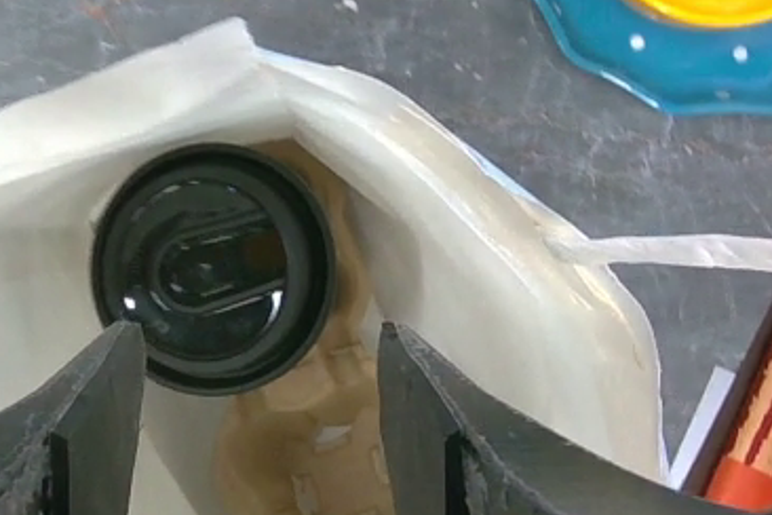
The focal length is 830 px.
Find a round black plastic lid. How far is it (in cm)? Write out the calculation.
Location: (209, 271)
Edges: (91, 270), (334, 270)
Apparent span = 334 - 91 = 243 px
True span ≈ 8.5 cm
Depth = focal length · true span / apparent span = 830 · 8.5 / 243 = 29.0 cm
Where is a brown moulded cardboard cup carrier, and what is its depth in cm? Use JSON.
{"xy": [317, 513], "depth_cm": 39.3}
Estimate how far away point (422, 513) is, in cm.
10.8
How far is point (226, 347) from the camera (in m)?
0.279
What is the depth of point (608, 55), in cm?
40.2
